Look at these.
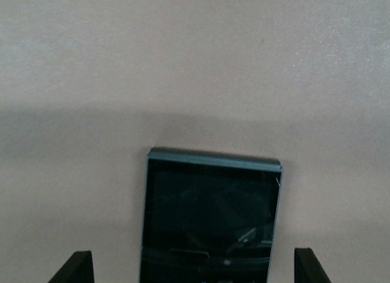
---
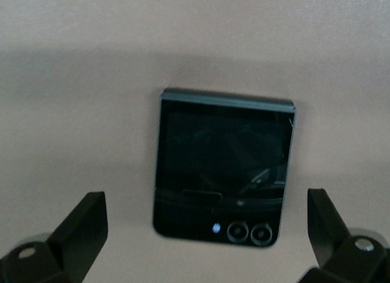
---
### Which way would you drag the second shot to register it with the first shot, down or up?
down

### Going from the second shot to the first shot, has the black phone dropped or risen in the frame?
dropped

